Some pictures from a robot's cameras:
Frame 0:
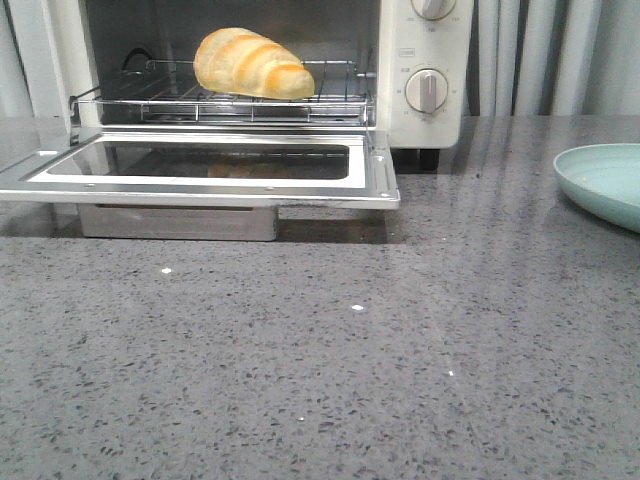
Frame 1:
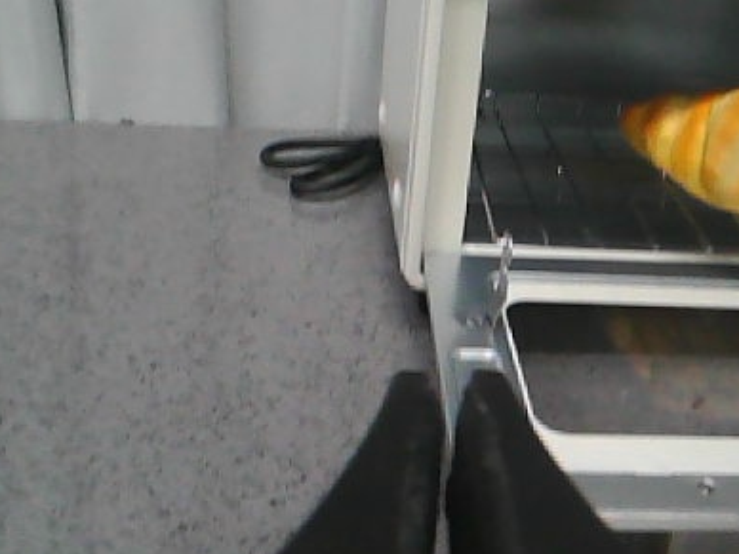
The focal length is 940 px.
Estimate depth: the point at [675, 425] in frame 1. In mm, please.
400

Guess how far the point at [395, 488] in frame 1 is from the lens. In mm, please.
86

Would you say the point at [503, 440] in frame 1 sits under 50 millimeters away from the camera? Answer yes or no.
No.

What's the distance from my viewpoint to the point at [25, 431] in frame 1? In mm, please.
390

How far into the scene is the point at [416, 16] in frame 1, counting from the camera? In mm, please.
403

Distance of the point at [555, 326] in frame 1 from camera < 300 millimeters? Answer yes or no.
No.

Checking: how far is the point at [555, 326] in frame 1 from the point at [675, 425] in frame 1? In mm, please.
82

